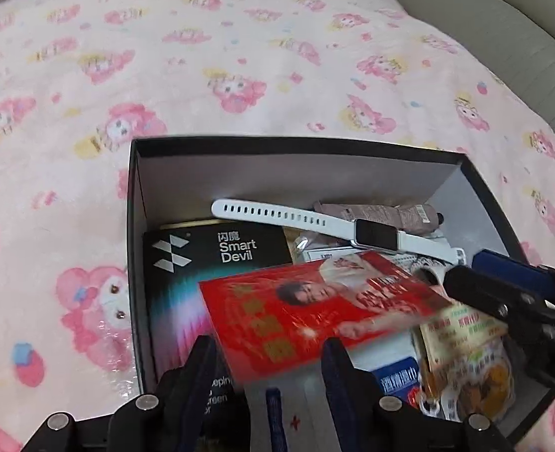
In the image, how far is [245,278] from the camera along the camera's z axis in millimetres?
176

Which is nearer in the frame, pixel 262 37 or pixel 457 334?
pixel 457 334

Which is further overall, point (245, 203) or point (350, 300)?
point (245, 203)

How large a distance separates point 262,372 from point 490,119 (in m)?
0.579

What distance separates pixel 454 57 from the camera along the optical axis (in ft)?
1.603

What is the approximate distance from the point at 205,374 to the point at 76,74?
1.301ft

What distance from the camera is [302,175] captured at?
0.721 ft

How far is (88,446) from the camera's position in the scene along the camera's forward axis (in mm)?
53

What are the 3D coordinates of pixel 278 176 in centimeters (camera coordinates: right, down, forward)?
(0.1, -3.4, 21.4)

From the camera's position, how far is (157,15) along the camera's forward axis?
0.444m

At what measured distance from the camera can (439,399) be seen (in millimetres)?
148

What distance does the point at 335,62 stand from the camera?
1.536 ft

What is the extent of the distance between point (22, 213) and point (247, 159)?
19.3 centimetres

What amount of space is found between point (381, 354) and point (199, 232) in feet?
0.453

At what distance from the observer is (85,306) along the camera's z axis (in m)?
0.175

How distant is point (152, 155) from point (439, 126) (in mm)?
417

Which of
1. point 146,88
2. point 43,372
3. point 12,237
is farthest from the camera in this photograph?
point 146,88

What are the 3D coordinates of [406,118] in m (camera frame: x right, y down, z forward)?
(0.192, -0.165, 0.412)

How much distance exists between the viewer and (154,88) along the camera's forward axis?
0.310 m

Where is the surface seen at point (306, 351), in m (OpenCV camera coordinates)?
(0.013, 0.054, 0.126)

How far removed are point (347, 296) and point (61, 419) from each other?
5.77 inches

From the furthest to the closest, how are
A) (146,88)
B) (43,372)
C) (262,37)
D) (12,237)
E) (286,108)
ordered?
(262,37) > (286,108) > (146,88) > (12,237) > (43,372)
